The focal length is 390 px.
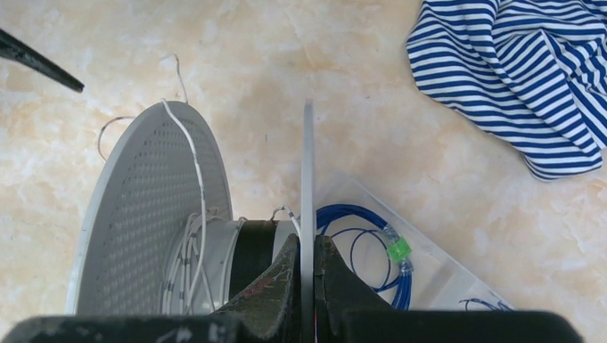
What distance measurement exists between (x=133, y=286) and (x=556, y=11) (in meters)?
0.42

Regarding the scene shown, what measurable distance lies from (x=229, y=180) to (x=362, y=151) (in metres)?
0.14

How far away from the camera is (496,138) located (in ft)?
1.22

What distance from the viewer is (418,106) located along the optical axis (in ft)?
1.26

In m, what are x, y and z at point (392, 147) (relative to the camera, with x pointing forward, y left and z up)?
(0.380, -0.089, 0.024)

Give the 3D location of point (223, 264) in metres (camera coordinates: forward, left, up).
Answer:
(0.167, 0.034, -0.040)

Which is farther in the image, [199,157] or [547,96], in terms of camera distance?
[547,96]

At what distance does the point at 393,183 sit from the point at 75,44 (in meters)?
0.37

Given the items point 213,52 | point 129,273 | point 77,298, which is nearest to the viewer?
point 77,298

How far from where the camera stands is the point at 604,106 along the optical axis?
0.33 metres

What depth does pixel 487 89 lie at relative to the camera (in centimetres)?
35.6

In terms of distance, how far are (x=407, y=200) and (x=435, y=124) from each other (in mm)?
81

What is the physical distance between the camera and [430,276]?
1.152 ft

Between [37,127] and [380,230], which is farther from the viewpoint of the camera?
[37,127]

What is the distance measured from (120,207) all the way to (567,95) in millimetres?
357

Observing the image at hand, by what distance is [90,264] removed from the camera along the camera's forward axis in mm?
114

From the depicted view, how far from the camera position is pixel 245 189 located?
38.7cm

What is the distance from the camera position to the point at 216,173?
0.722 feet

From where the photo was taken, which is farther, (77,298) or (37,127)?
(37,127)

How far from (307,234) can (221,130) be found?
0.30 meters

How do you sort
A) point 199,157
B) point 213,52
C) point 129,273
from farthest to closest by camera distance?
point 213,52, point 199,157, point 129,273

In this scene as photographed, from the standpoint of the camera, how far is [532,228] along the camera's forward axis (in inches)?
13.86

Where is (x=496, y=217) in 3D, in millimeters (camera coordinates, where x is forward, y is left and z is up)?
(357, -185, -44)
